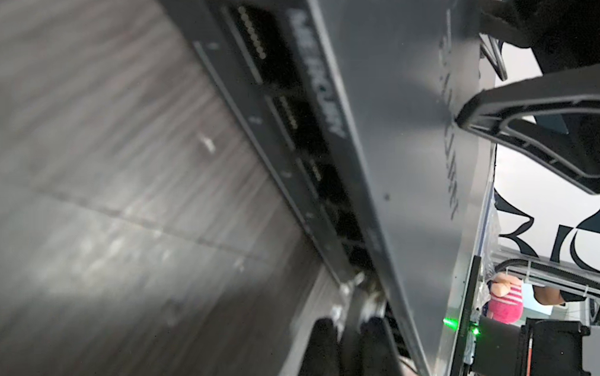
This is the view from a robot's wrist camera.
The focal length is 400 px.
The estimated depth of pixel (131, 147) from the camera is 5cm.
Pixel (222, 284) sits 7cm from the camera.
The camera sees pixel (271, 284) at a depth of 9cm.
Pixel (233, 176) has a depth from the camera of 7cm.
